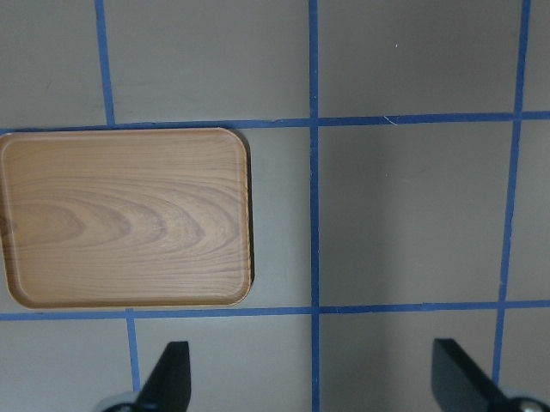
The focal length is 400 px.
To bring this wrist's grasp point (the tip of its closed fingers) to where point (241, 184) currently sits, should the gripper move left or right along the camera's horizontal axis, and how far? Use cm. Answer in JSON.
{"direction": "left", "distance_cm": 5.7}

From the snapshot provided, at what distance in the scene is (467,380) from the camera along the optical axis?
0.389 ft

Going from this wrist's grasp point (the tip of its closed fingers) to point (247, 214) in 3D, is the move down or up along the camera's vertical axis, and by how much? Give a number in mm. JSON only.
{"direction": "up", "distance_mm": 47}

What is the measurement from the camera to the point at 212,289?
1.681 feet

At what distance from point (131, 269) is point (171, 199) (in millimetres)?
106

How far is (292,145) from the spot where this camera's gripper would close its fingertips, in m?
0.345

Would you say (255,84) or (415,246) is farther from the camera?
(415,246)

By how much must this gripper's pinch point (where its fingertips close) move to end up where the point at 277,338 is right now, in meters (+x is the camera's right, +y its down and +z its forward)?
(-0.014, 0.118, 0.365)

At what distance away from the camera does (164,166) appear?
484mm

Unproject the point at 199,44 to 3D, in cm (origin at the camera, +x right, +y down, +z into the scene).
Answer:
(-9.1, -18.6, 45.9)

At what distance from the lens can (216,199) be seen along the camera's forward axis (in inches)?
19.35

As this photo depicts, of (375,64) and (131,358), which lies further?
(131,358)

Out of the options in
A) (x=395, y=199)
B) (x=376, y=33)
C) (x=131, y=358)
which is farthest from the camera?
(x=131, y=358)

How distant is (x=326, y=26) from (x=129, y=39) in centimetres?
22.8

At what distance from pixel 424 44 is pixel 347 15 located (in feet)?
0.313

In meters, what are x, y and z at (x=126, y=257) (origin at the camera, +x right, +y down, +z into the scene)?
(-0.193, 0.067, 0.505)

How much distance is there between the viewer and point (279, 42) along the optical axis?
0.458 m

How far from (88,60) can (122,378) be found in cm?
41.2

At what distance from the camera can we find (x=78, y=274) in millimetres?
509

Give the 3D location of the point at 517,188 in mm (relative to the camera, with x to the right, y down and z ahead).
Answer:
(294, -21, 488)

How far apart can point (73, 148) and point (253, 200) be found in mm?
227

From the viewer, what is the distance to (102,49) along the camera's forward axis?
1.510ft

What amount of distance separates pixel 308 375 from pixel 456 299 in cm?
21.9

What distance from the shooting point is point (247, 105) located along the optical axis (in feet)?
1.546

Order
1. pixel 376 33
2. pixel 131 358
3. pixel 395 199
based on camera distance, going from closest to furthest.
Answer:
pixel 376 33
pixel 395 199
pixel 131 358

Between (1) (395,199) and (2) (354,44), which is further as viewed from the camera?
(1) (395,199)

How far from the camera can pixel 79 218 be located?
0.496 meters
